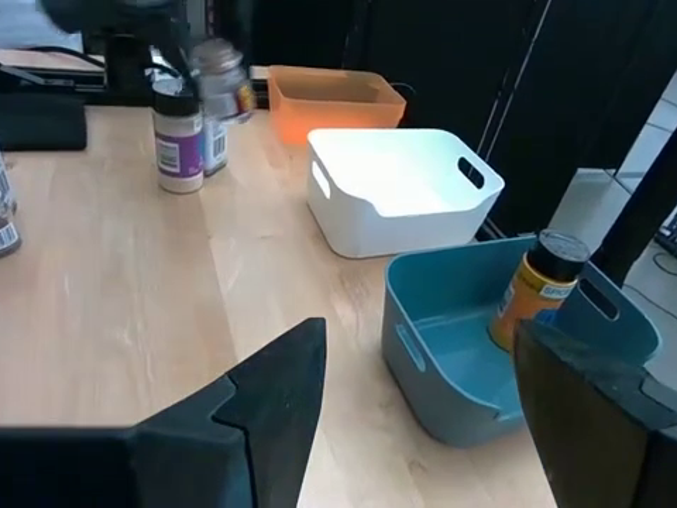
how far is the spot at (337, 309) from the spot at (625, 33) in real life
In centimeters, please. Looks like 167.3 cm.
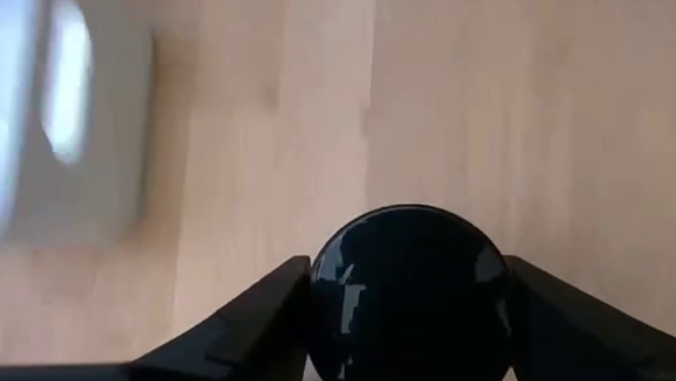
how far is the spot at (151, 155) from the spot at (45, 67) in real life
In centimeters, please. Looks like 7.3 cm.
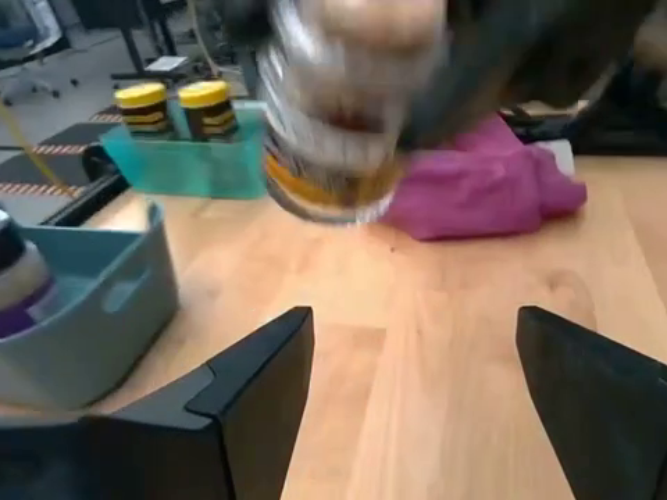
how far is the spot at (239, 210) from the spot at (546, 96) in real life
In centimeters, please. Looks like 38.3 cm.
